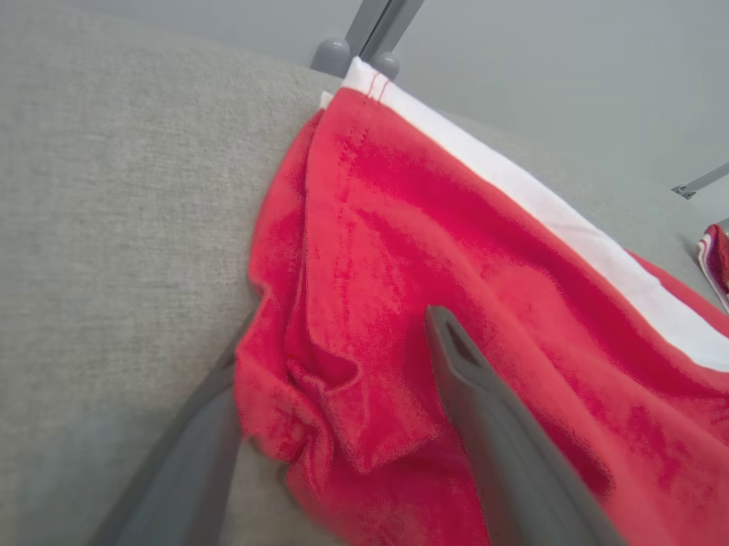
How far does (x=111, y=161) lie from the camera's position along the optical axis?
9.9cm

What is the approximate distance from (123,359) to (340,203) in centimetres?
7.6

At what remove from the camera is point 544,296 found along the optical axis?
14.8 centimetres

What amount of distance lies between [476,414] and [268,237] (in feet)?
0.236

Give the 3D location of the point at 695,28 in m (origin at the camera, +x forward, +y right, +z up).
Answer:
(0.524, 0.474, 0.351)

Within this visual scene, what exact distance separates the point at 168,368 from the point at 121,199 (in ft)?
0.153

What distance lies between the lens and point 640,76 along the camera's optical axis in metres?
0.590

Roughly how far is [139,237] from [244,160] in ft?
0.145

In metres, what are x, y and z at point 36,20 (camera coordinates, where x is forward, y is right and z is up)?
(0.110, -0.101, 0.079)

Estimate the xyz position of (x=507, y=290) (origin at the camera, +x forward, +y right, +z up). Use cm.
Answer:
(13.9, 5.3, -0.7)

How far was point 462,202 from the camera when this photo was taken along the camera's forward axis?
5.61 inches

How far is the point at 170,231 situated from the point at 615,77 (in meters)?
0.723

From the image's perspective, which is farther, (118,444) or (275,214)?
(275,214)

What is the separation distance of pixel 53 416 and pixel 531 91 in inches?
26.95

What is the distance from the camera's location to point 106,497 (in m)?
0.065

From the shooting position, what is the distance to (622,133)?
0.701 meters

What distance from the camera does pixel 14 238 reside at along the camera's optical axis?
0.078 m

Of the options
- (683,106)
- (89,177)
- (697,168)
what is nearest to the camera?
(89,177)

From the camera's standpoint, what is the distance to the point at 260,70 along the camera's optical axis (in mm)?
151

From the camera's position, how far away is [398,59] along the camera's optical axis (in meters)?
0.490

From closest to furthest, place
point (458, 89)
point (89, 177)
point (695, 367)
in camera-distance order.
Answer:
1. point (89, 177)
2. point (695, 367)
3. point (458, 89)

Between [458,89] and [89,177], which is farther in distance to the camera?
[458,89]

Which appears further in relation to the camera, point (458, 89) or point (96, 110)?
point (458, 89)
